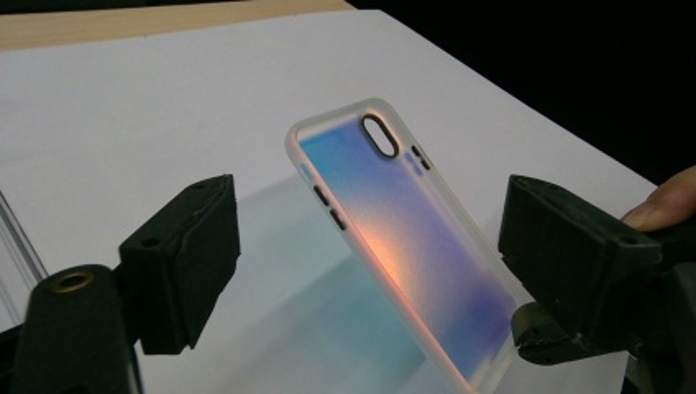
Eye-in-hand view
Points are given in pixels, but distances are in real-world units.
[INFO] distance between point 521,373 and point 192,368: 0.20 m
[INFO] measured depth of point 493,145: 0.41 m
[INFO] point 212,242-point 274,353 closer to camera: Point 212,242
